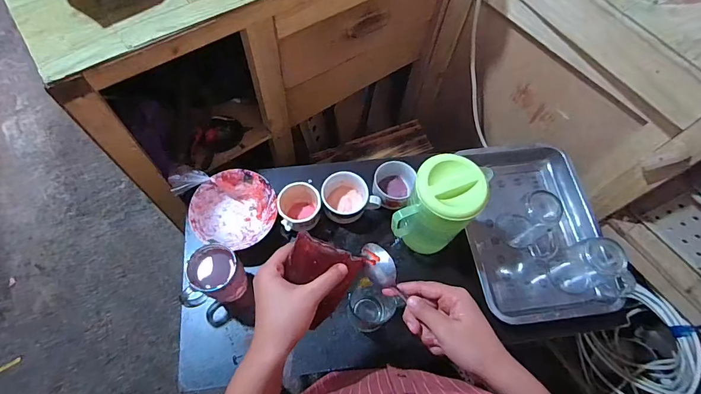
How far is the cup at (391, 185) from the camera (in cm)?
74.5
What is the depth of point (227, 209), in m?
0.688
